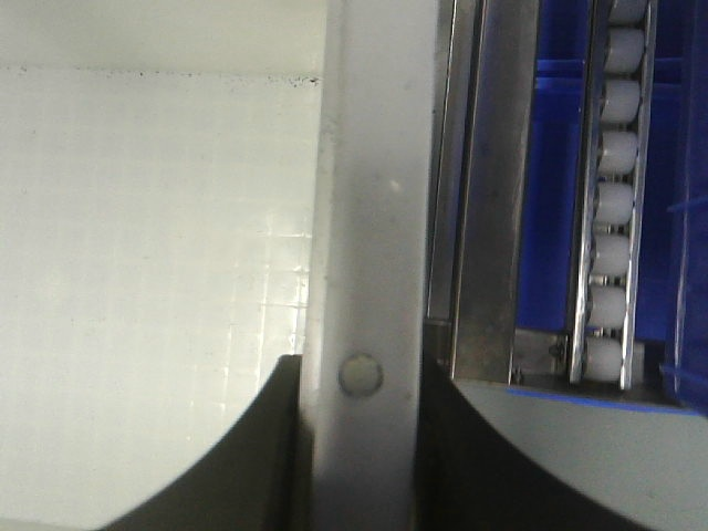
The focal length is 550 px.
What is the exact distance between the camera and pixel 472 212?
35.6 centimetres

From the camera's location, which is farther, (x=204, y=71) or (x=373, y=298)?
(x=204, y=71)

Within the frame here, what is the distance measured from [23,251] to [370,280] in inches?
12.18

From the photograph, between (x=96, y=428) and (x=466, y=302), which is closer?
(x=96, y=428)

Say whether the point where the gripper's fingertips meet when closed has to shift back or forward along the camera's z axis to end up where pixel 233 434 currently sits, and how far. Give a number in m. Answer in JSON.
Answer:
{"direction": "back", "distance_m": 0.031}

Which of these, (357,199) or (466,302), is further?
(466,302)

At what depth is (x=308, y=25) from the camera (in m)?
0.25

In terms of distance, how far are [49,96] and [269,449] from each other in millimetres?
317

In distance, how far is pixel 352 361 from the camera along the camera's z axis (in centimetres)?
8.3

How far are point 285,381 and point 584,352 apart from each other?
0.32 m

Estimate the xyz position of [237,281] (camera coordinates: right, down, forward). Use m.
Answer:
(-0.064, 0.019, 0.301)

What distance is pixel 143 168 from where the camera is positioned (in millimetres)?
304

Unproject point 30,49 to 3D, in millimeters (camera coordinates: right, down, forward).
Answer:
(-176, -107, 301)

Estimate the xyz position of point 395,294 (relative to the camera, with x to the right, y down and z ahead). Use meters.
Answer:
(0.006, 0.007, 0.084)

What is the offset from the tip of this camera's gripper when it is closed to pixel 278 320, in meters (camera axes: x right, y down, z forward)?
(-0.044, 0.013, 0.196)

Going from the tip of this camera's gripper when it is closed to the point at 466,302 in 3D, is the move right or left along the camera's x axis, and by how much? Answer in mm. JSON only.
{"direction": "right", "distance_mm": 71}

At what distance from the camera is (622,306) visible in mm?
375

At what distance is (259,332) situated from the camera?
0.31m

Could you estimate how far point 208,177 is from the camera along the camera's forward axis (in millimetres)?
303

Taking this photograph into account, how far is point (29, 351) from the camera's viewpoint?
317 millimetres

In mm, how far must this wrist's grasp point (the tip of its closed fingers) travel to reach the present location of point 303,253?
199

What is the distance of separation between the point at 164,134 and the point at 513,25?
0.23 meters

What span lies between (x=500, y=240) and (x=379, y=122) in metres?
0.28

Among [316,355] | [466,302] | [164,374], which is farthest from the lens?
[466,302]

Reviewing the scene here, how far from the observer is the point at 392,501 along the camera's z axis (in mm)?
87

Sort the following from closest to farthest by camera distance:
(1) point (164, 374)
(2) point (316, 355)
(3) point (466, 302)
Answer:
(2) point (316, 355), (1) point (164, 374), (3) point (466, 302)

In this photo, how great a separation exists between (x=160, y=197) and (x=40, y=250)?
84 millimetres
